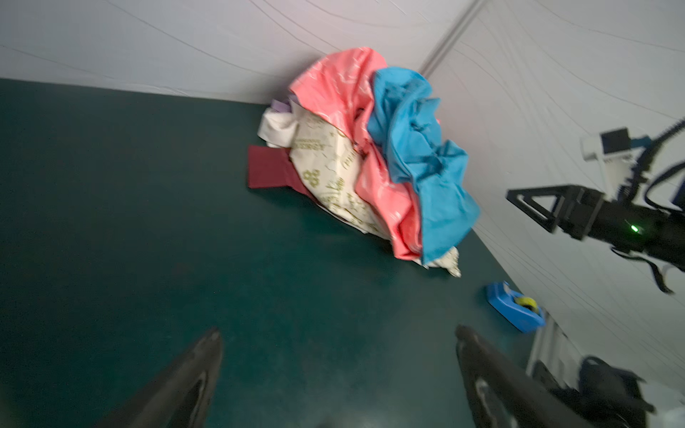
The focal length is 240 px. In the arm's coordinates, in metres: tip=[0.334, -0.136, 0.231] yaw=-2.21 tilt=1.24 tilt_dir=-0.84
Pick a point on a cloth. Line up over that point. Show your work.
Cloth: at (333, 89)
Going straight down, the gripper lands at: (226, 402)
Gap right in the image ~ 0.034 m
Gap up in the image ~ 0.393 m
Image right, in the arm's axes = (cos(yaw), sin(yaw)) = (cos(-2.21), sin(-2.21)) = (-0.597, -0.803)
Image up, in the arm's axes = (-sin(yaw), cos(yaw)) = (0.803, -0.597)
Move = gap right * image right + gap up * image up = 0.034 * (-0.597, -0.803) + 0.393 * (0.803, -0.597) = (0.295, -0.262) m
New position = tip + move = (0.334, -0.136) + (0.295, -0.262) = (0.629, -0.398) m
Distance to move = sqrt(0.295**2 + (-0.262)**2) = 0.395 m
Lined up to begin with (within 0.02 m)? 0.395 >= 0.02, so no
